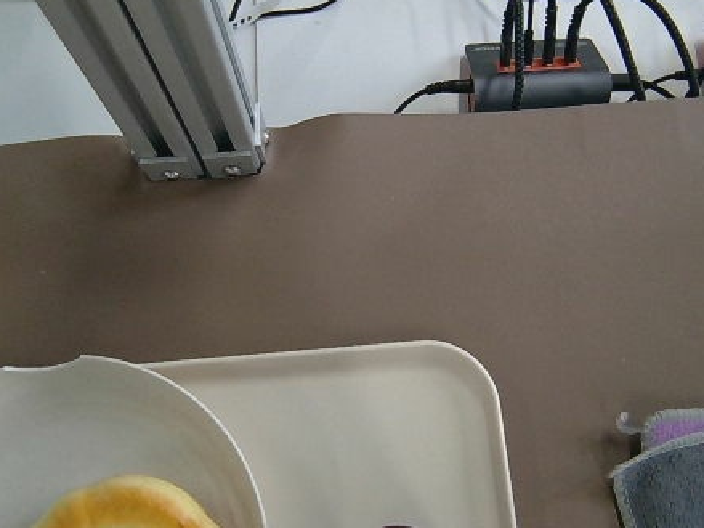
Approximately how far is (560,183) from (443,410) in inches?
5.52

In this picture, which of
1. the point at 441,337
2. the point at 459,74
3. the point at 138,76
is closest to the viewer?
the point at 138,76

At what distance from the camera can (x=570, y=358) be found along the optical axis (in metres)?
0.371

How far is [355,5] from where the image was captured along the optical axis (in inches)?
22.71

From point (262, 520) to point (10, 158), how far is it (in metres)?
0.253

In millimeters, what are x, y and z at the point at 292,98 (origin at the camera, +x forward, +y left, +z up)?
(550, 44, 121)

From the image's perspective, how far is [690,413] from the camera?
34.8 centimetres

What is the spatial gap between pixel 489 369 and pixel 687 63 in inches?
9.77

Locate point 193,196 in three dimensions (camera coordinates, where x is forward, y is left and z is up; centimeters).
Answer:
(41.0, 8.7, 3.7)

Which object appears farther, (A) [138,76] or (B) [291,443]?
(B) [291,443]

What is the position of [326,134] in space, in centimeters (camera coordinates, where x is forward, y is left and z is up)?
(41.8, 1.4, 7.3)

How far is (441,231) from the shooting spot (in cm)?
39.7

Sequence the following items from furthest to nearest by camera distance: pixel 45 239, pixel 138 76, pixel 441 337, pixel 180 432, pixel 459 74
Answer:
pixel 459 74
pixel 45 239
pixel 441 337
pixel 180 432
pixel 138 76

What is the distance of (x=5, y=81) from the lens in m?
0.570

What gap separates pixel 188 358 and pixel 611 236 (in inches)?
9.07

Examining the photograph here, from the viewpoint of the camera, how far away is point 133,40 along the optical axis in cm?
30.4

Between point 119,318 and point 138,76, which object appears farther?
point 119,318

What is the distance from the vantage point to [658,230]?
39.2 cm

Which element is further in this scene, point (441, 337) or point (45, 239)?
point (45, 239)

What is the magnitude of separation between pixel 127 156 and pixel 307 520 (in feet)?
0.727

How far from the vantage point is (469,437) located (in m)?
0.358

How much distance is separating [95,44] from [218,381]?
16.7 centimetres

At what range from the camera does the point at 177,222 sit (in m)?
0.405
